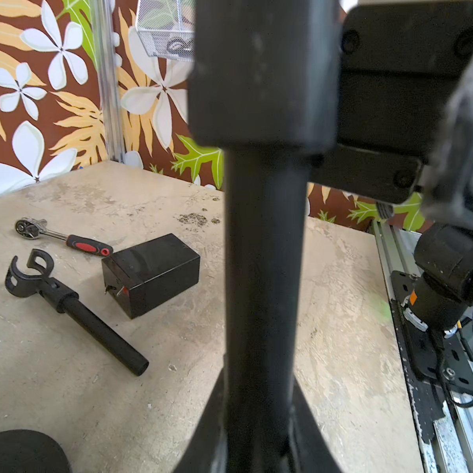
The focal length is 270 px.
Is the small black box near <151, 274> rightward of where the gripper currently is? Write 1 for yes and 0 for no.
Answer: 0
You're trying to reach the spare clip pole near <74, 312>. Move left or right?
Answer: Left
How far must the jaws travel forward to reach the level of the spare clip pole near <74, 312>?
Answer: 15.4 cm
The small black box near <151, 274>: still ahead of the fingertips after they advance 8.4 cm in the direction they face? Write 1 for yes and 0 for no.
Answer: 1
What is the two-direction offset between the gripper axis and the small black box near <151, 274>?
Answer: Left 12.7 cm / down 9.6 cm
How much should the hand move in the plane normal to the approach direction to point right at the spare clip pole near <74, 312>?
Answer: Left 19.6 cm / down 11.1 cm
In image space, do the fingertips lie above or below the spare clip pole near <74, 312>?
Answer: Below
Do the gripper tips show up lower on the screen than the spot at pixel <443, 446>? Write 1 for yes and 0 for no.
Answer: 0
